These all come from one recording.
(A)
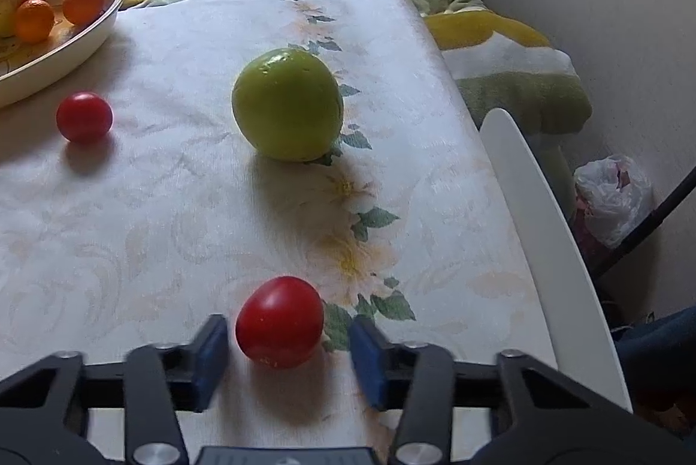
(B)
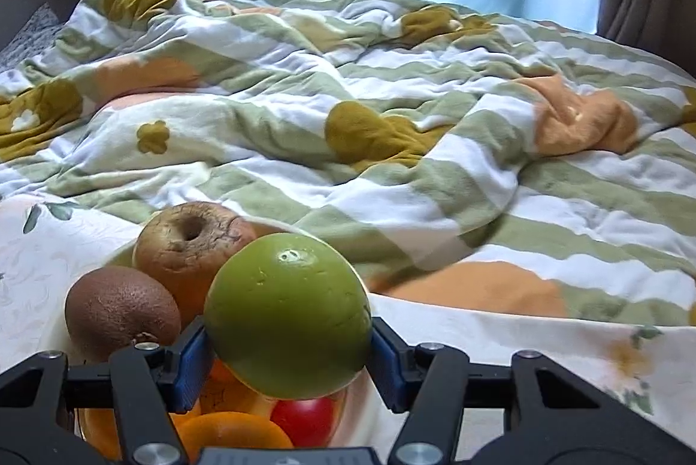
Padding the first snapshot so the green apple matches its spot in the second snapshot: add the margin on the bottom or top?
Top.
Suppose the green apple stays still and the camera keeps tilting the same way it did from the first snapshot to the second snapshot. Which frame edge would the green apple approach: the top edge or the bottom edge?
The bottom edge.
